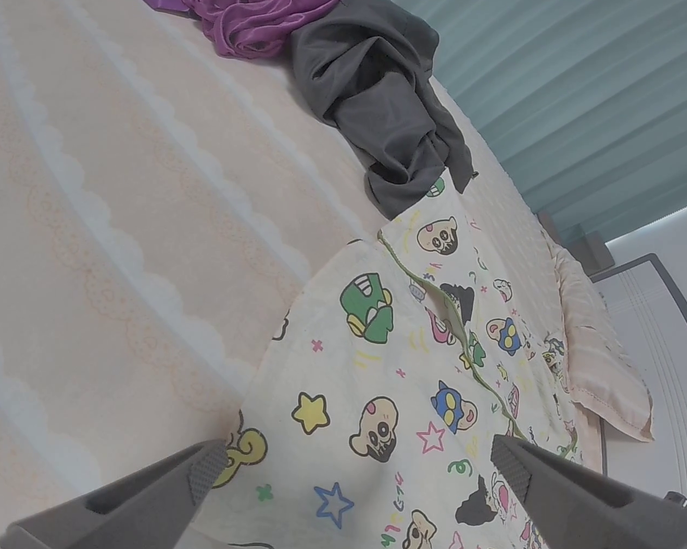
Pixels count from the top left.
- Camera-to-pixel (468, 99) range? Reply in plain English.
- Roughly 1.195 m.
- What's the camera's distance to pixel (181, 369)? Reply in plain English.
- About 0.110 m from the camera.
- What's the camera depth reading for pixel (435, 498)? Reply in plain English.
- Pixel (435, 498) sits about 0.157 m away.
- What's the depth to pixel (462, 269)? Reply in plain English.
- 0.270 m, roughly.
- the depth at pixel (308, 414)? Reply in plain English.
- 0.134 m.
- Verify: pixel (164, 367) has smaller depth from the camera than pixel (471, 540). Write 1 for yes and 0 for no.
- 1
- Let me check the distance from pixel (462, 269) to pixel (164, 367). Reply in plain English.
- About 0.262 m, straight-line.
